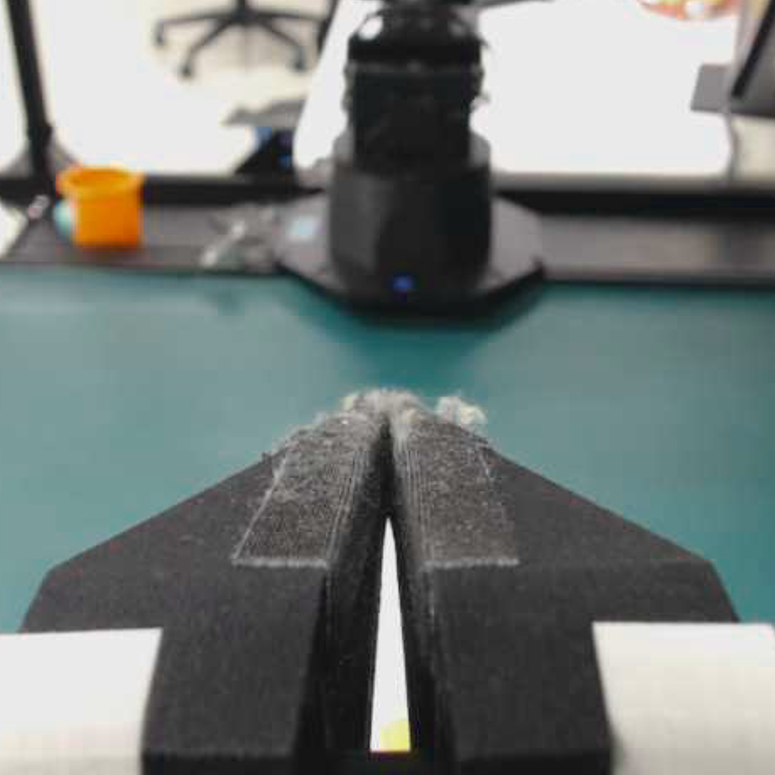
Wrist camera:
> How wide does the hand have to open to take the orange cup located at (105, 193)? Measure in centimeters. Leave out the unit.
5.4
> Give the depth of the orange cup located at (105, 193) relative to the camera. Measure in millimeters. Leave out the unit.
884
